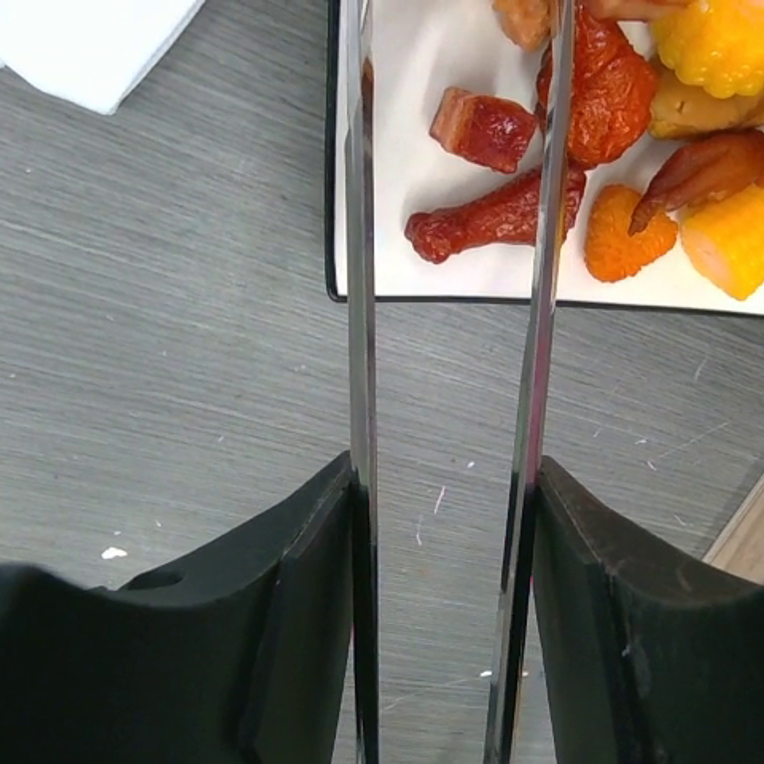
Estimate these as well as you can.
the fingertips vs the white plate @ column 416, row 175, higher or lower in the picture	lower
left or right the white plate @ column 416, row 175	left
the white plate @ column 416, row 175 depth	21.1 cm
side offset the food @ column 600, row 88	4.7 cm to the right
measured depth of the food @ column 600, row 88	19.0 cm
